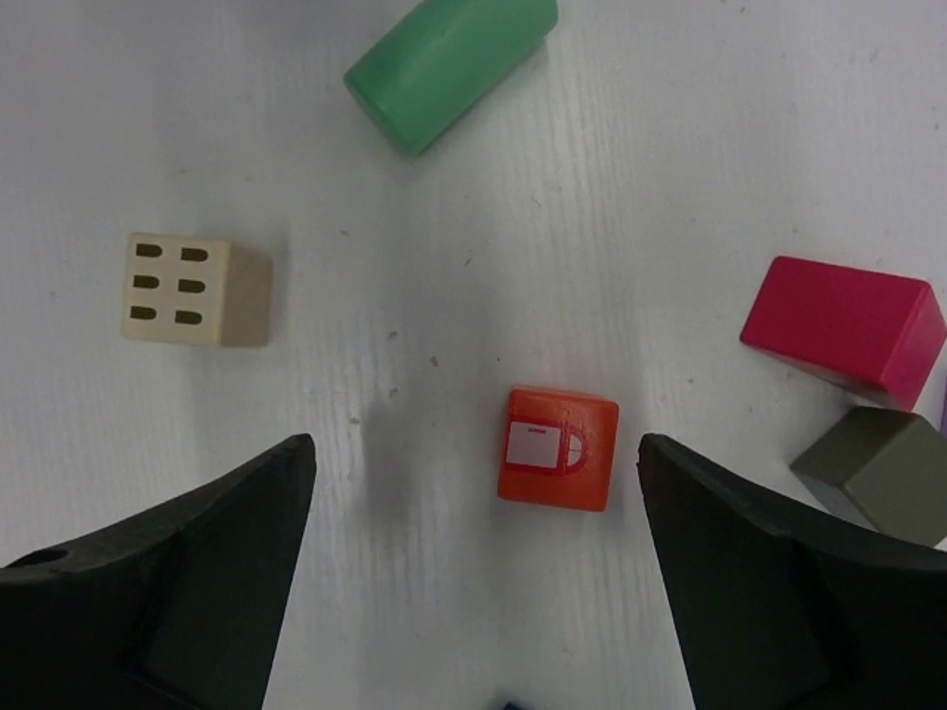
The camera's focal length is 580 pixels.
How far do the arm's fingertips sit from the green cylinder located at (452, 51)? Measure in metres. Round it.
0.10m
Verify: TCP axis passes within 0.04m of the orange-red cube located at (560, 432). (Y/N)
Y
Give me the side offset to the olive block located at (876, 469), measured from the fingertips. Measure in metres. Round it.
Right: 0.10m
